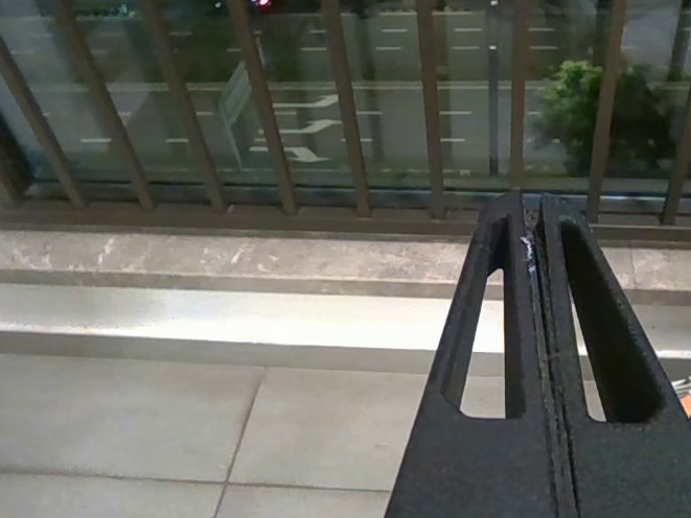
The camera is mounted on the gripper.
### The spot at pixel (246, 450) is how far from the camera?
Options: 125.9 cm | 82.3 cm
125.9 cm

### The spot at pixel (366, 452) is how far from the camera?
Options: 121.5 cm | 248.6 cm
121.5 cm

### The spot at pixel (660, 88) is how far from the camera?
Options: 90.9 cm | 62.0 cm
90.9 cm

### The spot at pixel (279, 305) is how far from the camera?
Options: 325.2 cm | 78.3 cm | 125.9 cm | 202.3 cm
125.9 cm

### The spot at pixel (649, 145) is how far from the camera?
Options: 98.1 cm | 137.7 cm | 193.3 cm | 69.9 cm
98.1 cm

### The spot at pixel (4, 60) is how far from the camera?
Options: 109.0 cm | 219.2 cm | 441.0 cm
109.0 cm

